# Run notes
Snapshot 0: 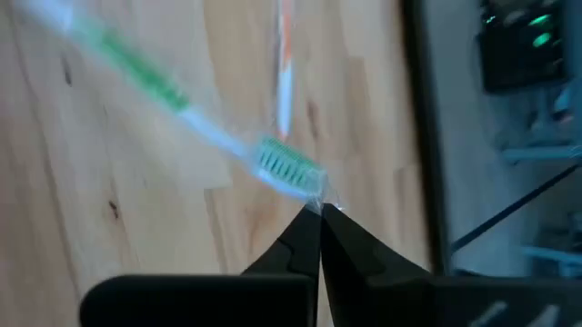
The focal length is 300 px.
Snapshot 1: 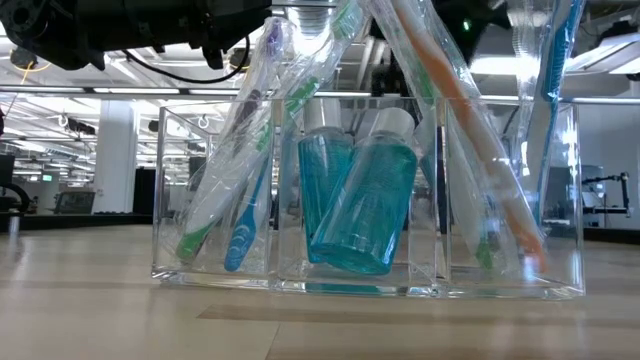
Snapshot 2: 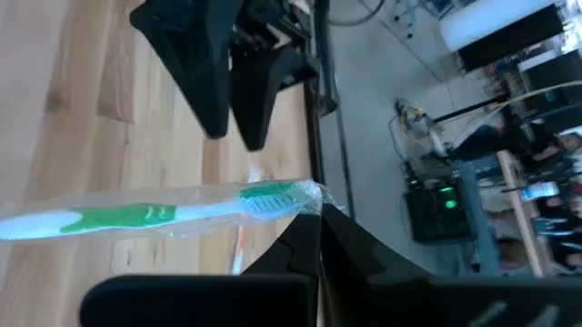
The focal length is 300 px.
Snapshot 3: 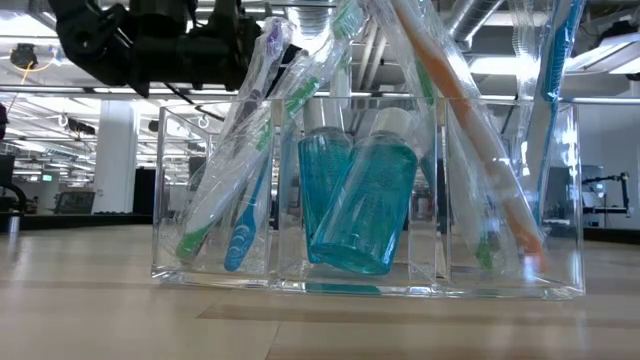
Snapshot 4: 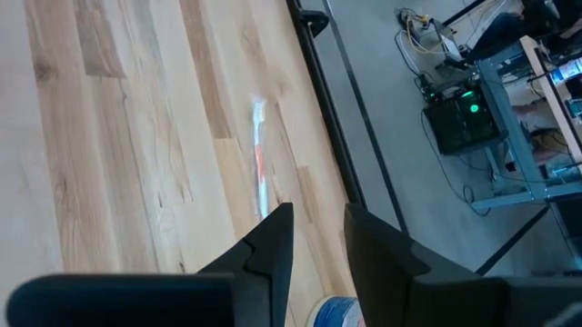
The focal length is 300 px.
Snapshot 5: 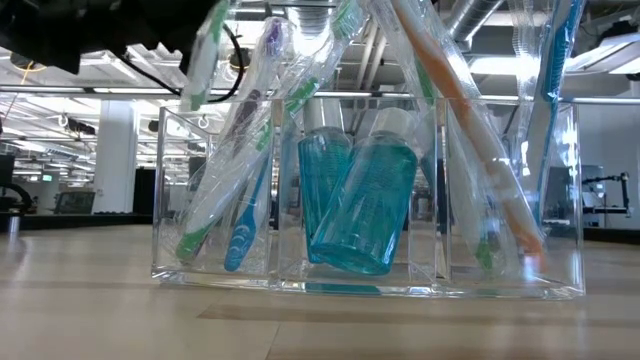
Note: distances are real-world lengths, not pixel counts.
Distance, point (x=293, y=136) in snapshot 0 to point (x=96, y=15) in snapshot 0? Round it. About 0.15 m, straight-line.
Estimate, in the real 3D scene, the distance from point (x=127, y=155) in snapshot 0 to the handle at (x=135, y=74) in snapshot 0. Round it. About 0.05 m.
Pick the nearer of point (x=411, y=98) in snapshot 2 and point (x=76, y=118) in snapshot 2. That's point (x=76, y=118) in snapshot 2.
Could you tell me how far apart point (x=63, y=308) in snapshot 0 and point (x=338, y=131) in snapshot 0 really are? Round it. 0.22 m or so.
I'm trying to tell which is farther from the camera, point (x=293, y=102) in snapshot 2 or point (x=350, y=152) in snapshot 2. The more distant is point (x=350, y=152) in snapshot 2.
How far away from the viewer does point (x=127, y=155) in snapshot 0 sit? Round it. It's about 0.17 m away.
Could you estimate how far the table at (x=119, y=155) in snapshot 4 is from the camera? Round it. Around 0.32 m.
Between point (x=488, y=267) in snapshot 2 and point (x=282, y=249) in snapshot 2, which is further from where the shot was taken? Point (x=488, y=267) in snapshot 2 is the farther one.
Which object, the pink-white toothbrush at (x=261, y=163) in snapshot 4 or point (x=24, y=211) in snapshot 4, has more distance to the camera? It's the pink-white toothbrush at (x=261, y=163) in snapshot 4.
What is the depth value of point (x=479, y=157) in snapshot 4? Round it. Point (x=479, y=157) in snapshot 4 sits about 3.05 m away.
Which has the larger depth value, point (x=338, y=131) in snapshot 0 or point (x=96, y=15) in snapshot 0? Probably point (x=338, y=131) in snapshot 0.
